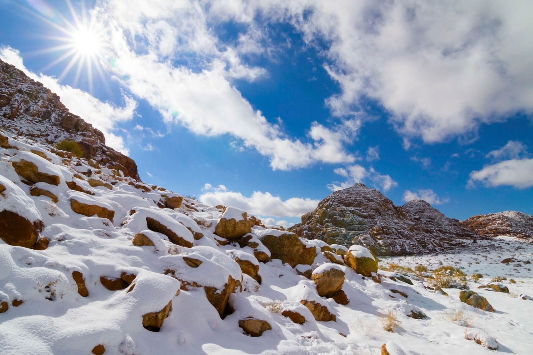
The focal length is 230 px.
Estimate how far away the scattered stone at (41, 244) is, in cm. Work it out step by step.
Edge pixels: (46, 237), (37, 250)
True size ~ 32.3 cm
Size in pixels = sqrt((46 - 37)**2 + (250 - 237)**2) = 16 px
Depth = focal length * true size / size in pixels = 230 * 32.3 / 16 = 464.3 cm
